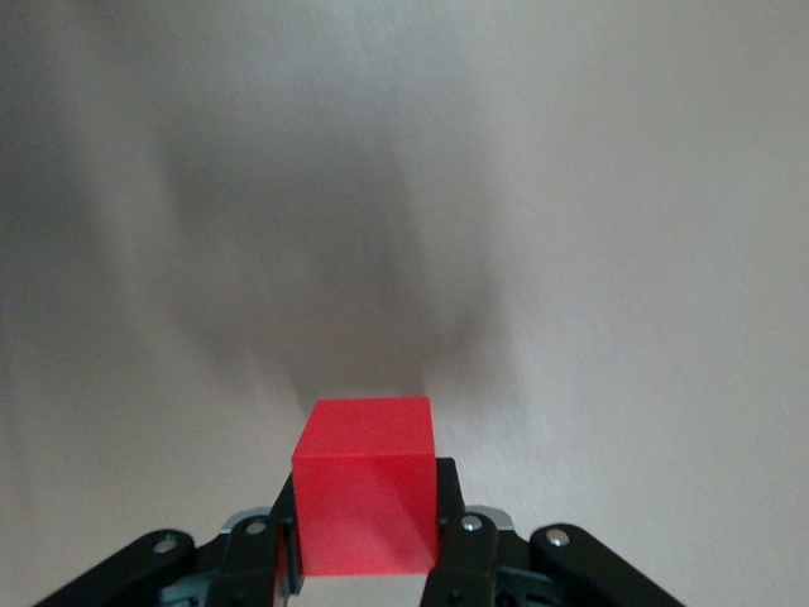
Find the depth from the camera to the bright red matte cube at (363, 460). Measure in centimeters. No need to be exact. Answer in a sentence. The bright red matte cube at (363, 460) lies at roughly 12 centimeters from the camera.
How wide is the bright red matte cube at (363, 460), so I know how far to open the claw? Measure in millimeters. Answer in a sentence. The width of the bright red matte cube at (363, 460) is 35 millimeters.
